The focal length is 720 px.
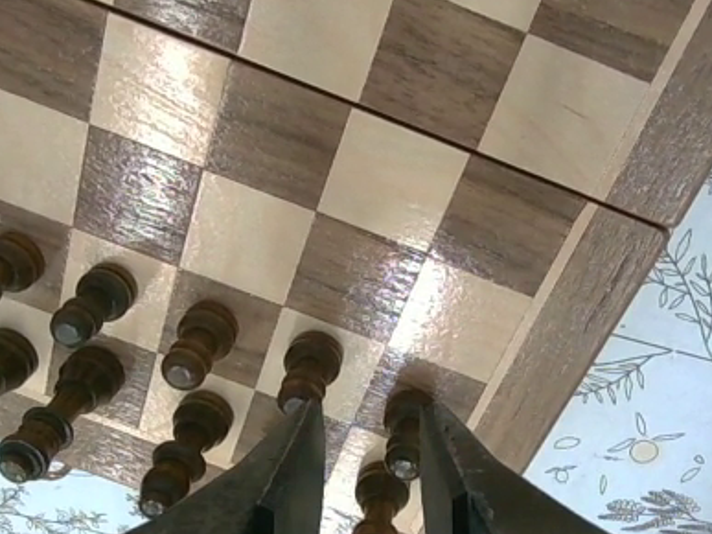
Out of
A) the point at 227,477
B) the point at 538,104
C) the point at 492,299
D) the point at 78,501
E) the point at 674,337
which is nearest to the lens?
the point at 227,477

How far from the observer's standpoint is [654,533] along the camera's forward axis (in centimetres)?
24.6

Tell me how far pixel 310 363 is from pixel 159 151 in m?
0.07

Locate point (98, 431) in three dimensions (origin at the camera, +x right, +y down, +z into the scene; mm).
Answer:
(-82, 53, 227)

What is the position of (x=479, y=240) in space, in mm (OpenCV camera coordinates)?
(32, -7, 186)

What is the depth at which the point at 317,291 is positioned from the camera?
197mm

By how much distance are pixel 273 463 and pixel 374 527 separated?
9.9cm

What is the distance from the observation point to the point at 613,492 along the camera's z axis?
24.1 cm

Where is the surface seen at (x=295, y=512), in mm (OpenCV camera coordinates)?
(-9, 35, 102)

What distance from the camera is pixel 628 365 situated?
22.2cm

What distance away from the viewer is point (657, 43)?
0.535ft

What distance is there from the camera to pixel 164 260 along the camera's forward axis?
20.0 centimetres

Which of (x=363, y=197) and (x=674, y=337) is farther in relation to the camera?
(x=674, y=337)

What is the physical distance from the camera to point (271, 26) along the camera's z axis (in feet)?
0.56

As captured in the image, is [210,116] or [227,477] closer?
[227,477]

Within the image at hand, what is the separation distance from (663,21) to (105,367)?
0.17m

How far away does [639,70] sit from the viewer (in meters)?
0.17

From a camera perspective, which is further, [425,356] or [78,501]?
[78,501]

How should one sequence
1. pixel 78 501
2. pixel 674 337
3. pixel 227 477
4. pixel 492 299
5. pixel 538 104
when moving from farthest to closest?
pixel 78 501 > pixel 674 337 > pixel 492 299 > pixel 538 104 > pixel 227 477

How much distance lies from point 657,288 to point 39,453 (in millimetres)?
176

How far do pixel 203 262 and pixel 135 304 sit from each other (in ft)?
0.09

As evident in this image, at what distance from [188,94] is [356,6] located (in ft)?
0.15

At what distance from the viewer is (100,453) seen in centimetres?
23.1
